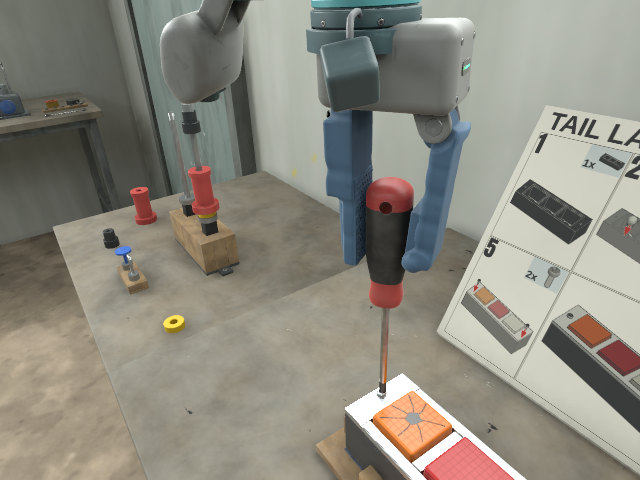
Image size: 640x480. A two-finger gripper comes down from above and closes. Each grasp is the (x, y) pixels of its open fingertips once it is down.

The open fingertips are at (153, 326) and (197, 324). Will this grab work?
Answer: Yes

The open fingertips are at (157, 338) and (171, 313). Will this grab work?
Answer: No

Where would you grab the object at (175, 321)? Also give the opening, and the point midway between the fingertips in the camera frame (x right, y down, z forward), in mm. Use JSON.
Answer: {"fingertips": [[157, 331], [191, 321]], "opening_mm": 55, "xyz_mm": [-246, 146, 772]}

